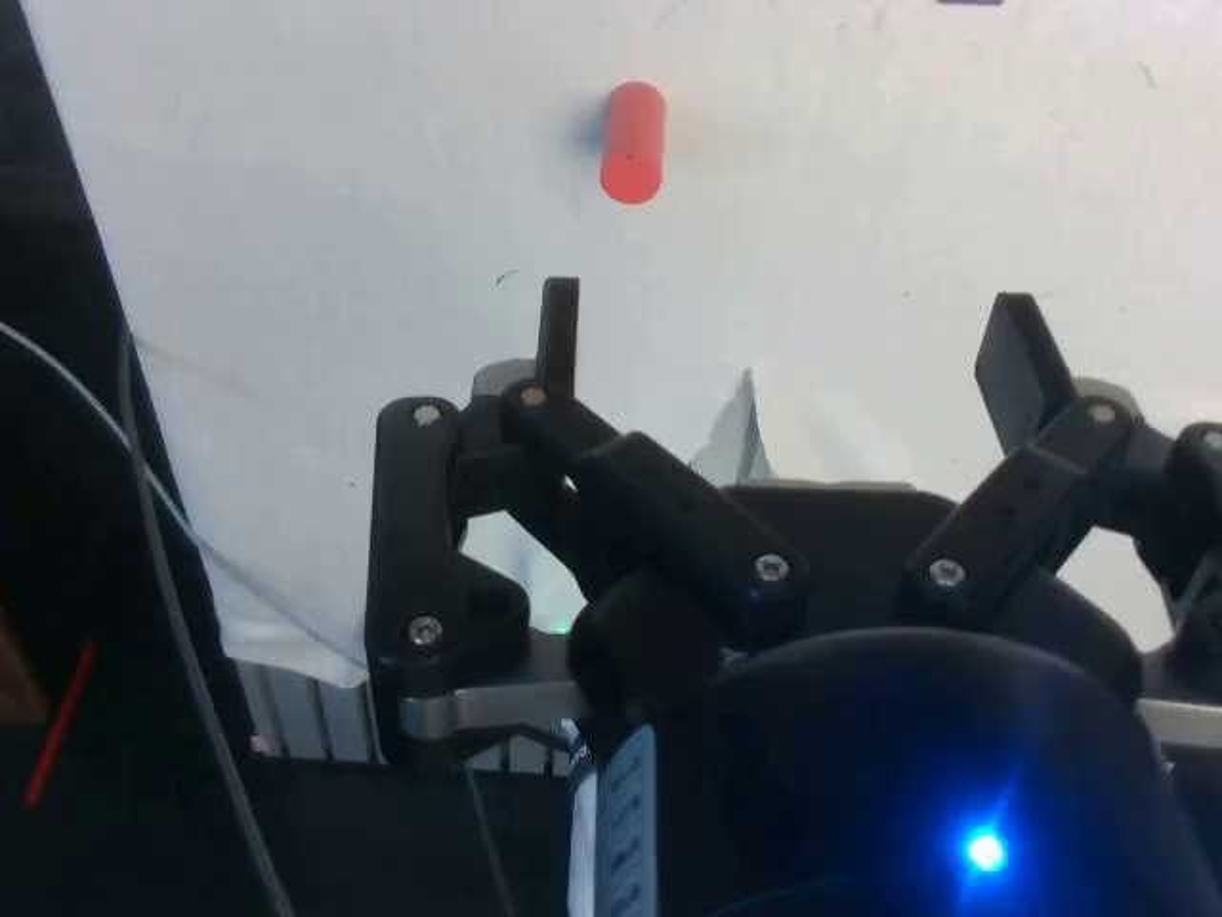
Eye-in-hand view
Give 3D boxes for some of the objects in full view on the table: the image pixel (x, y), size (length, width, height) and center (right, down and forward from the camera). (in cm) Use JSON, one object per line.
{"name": "red cylinder", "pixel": [632, 159], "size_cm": [2.8, 2.8, 6.1], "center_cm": [1.2, -15.2, 55.3]}

